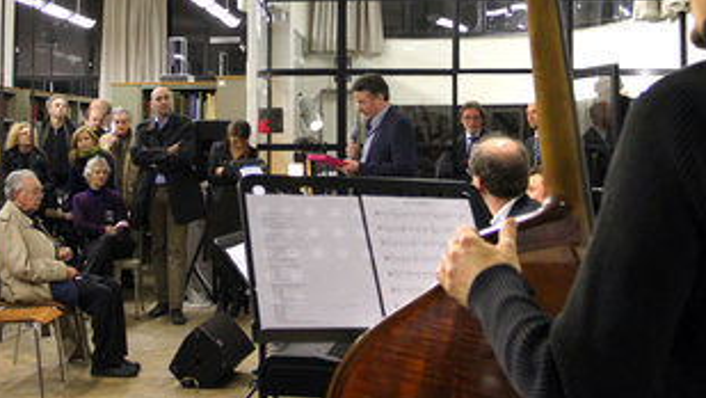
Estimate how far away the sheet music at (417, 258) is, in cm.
160.0
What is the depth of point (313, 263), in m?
1.743
